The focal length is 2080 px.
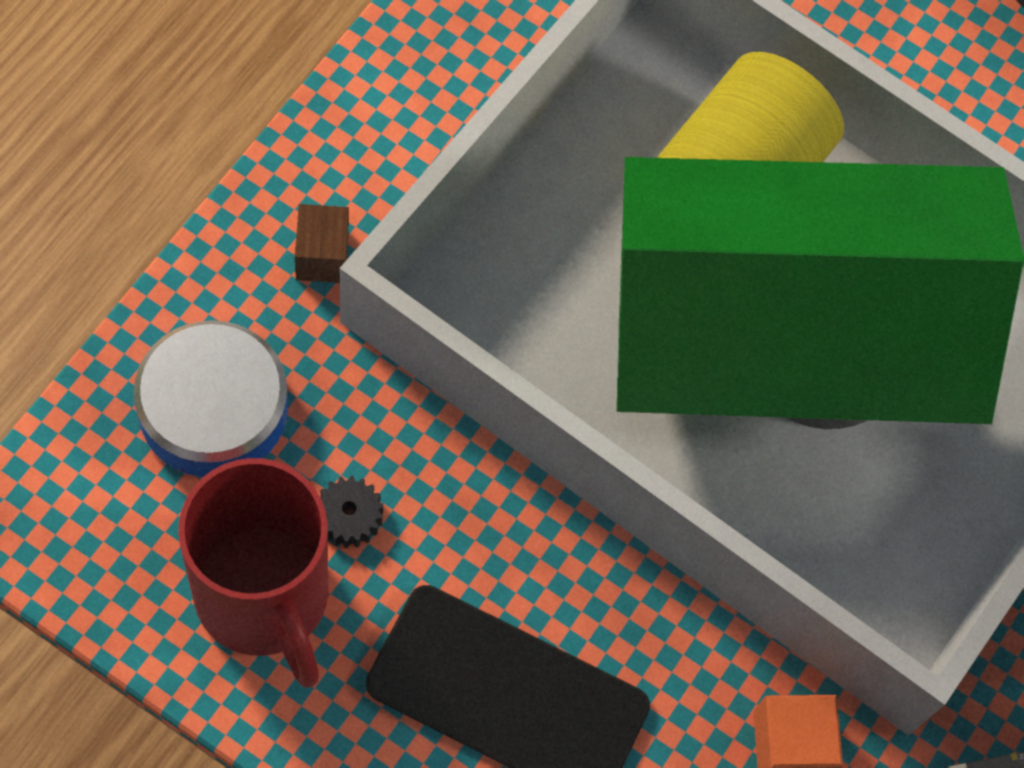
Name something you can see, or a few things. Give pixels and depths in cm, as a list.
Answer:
- block (321, 242): 119.8 cm
- can (210, 396): 115.5 cm

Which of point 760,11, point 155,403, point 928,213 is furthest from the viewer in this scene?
point 760,11

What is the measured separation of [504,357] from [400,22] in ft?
0.769

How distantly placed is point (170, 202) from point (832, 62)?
90.1 cm

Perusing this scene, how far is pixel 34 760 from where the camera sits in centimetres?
176.5

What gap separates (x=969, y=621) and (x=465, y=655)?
276mm

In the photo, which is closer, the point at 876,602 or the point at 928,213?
the point at 928,213

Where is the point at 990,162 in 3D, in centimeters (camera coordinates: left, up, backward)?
(-27.8, 12.9, -120.7)

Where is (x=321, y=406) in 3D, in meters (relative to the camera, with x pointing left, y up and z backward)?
(0.110, -0.013, -1.196)

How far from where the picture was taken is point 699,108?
1.208m

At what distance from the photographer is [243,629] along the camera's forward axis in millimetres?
1089

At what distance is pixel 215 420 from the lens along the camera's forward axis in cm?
115.0

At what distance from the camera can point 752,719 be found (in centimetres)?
114.7

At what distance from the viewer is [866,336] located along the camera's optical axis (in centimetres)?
107.9

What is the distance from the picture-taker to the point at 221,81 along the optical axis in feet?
6.632

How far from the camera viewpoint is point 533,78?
1207 millimetres

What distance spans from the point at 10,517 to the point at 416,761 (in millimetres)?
264

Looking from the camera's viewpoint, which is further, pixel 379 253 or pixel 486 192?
pixel 486 192
